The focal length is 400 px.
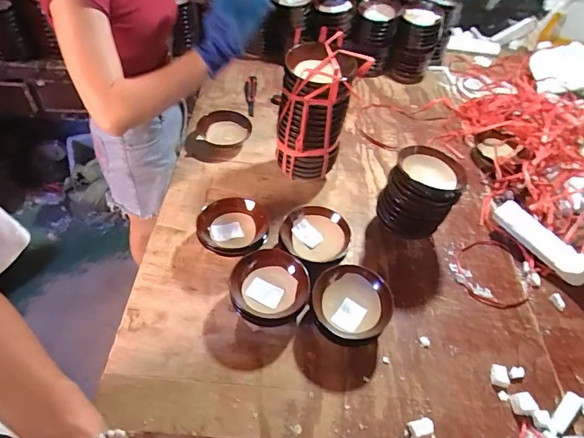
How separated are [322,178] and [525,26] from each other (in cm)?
146.6

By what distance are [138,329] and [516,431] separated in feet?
2.498

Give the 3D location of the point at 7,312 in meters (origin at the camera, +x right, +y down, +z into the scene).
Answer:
(-0.302, 0.099, 0.427)

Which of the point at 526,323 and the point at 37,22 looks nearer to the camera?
the point at 526,323

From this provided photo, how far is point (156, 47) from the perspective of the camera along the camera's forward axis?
87.9cm

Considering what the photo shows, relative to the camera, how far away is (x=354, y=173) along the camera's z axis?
1187 mm

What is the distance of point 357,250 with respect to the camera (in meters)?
1.024

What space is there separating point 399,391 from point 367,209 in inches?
18.92

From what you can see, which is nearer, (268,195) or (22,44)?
(268,195)

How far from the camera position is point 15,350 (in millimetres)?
394

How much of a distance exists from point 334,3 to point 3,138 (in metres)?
1.517

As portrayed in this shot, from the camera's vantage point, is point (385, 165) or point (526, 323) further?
point (385, 165)

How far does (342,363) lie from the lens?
2.667ft

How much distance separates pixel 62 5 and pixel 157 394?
0.680m

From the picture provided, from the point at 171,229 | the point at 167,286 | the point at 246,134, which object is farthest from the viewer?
the point at 246,134

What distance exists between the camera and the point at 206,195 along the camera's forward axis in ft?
3.484

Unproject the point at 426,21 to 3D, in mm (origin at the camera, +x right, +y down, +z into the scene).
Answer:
(473, -695, 1416)

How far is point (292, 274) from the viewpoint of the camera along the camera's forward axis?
848 millimetres

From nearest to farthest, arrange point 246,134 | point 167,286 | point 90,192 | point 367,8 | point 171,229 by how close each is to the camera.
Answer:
point 167,286 → point 171,229 → point 246,134 → point 367,8 → point 90,192

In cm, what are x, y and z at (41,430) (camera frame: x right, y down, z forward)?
(-23.1, 19.6, 37.1)

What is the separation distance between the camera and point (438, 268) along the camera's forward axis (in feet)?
3.229

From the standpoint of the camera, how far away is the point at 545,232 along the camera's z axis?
1025mm

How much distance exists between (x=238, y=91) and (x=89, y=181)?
0.752 metres
